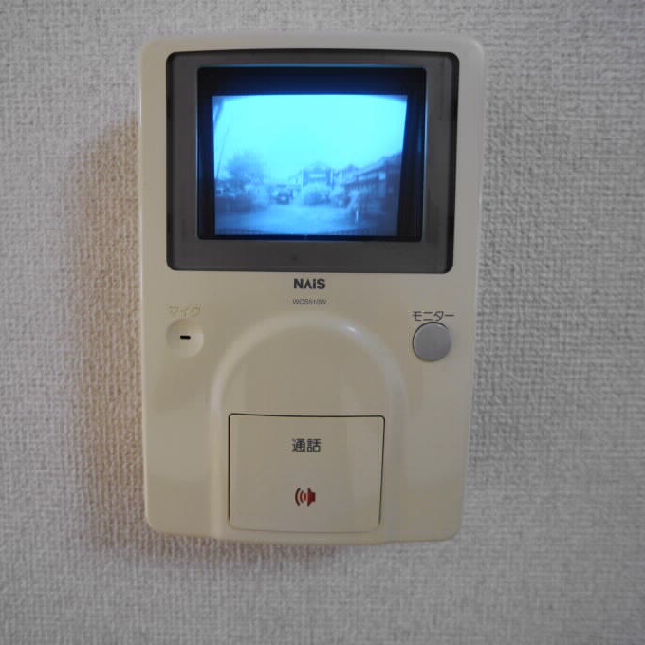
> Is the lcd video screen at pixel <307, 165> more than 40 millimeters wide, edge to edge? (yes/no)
yes
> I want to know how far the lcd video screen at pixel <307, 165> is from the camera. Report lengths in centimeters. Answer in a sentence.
From where the picture was taken, the lcd video screen at pixel <307, 165> is about 25.6 centimeters away.
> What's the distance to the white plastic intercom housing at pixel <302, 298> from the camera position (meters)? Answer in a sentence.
The camera sees the white plastic intercom housing at pixel <302, 298> at a depth of 0.256 meters.
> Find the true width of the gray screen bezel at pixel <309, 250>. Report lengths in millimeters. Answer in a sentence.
The gray screen bezel at pixel <309, 250> has a width of 110 millimeters.
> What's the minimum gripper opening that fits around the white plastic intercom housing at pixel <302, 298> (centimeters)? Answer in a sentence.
The estimated width of the white plastic intercom housing at pixel <302, 298> is 12.8 centimeters.
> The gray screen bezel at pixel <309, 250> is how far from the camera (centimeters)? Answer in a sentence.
The camera is separated from the gray screen bezel at pixel <309, 250> by 25.6 centimeters.
